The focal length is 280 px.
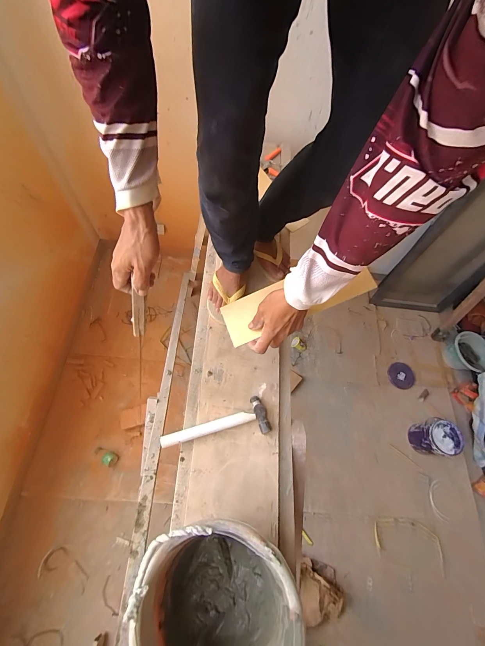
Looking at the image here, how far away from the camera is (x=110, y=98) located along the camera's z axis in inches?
12.74

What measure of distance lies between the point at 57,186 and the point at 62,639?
2.039m

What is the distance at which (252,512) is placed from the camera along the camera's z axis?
23.89 inches

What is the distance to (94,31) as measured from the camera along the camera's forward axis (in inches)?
11.45

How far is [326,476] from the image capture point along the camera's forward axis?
5.245ft

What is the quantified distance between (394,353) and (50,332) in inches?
84.34

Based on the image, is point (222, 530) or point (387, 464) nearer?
point (222, 530)

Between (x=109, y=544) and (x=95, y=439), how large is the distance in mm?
492

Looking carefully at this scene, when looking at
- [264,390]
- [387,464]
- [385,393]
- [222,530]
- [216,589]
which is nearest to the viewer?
[222,530]

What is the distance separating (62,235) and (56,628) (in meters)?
1.812

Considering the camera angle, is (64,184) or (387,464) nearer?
(64,184)

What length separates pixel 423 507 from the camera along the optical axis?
1.545 meters

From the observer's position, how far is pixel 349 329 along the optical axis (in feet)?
6.498

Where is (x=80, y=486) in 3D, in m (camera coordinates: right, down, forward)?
(-0.818, 0.824, 1.393)

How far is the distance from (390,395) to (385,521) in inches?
28.35

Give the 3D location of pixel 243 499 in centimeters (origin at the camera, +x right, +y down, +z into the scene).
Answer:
(0.3, 39.5, 61.7)

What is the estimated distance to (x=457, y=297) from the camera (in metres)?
2.093

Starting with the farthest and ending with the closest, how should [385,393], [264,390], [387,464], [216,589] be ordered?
[385,393] → [387,464] → [264,390] → [216,589]

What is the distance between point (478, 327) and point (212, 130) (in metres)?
2.292

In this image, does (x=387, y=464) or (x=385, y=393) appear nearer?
(x=387, y=464)

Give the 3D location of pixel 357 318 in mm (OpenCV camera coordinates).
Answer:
(840, -33, 2012)

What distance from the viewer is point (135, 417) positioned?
156.5cm

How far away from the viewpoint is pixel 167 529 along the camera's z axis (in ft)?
4.389
